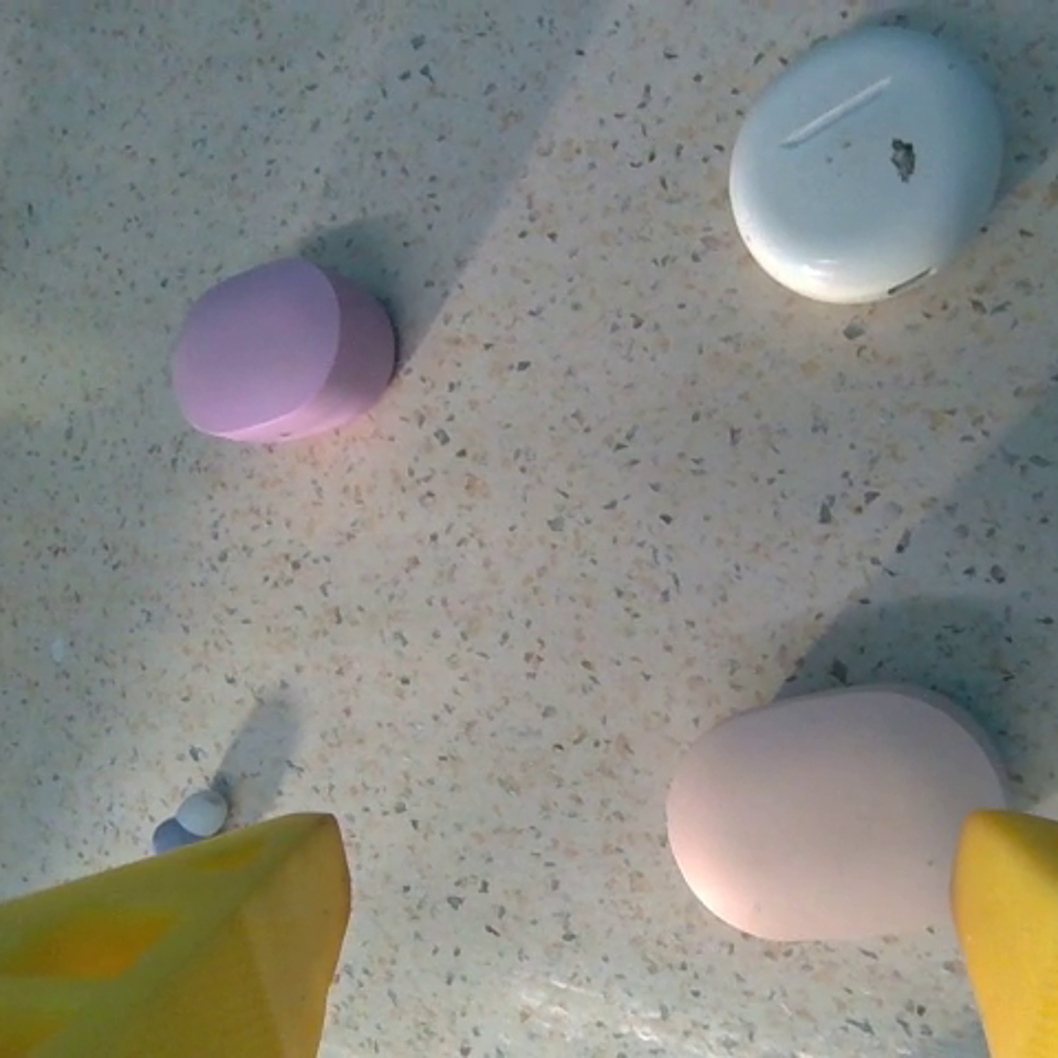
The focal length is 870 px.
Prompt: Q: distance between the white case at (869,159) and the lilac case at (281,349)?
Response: 0.138 m.

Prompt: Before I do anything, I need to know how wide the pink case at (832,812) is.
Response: 0.040 m.

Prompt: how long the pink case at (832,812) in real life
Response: 0.059 m.

